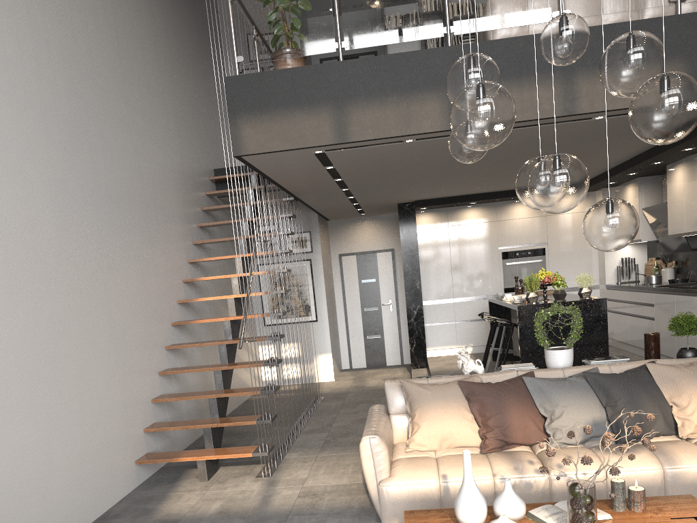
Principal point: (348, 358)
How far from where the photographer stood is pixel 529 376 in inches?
167

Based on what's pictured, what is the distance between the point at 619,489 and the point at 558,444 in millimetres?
1008

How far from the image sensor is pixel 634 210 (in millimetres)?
2625

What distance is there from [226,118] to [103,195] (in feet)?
14.7

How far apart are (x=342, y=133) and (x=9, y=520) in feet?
11.5

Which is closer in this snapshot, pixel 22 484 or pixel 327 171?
pixel 22 484

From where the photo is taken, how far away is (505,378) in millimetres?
4327

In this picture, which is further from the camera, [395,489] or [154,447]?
[154,447]

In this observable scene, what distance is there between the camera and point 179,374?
6300 mm

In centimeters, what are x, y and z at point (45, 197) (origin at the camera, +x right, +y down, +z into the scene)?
(-213, -113, 418)

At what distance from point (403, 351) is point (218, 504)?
6.54 meters

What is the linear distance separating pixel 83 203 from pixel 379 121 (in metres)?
2.40

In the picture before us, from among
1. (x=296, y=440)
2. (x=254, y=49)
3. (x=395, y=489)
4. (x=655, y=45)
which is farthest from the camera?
(x=296, y=440)

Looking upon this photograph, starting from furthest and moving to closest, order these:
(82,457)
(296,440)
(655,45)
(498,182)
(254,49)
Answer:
(498,182) → (296,440) → (254,49) → (82,457) → (655,45)

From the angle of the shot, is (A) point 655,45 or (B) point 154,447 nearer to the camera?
(A) point 655,45

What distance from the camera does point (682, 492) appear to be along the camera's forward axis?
347 cm

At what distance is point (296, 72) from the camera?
4.59 metres

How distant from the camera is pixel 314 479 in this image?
193 inches

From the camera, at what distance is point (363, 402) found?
771 cm

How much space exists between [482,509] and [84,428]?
3.08m

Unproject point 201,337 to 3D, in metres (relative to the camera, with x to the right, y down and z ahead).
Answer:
(-1.74, -0.25, 7.05)

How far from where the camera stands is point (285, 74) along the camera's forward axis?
15.1 ft

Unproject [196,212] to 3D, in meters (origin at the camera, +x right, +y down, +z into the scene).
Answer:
(-1.85, -1.77, 7.24)
